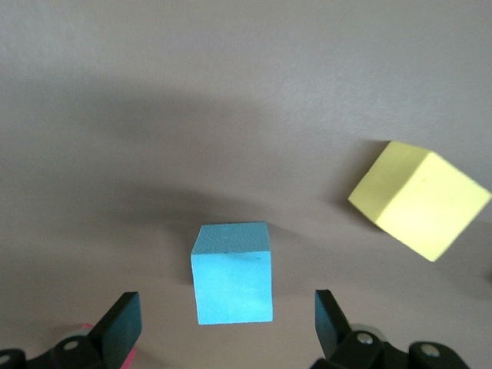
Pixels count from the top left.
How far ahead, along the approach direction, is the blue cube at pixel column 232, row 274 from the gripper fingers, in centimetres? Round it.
5
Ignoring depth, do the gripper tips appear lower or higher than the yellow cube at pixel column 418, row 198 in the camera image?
lower
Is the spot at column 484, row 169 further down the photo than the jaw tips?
no
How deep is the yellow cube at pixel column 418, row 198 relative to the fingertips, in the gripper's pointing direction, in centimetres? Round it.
5
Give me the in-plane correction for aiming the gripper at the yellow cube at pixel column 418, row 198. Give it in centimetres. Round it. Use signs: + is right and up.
(13, 5)
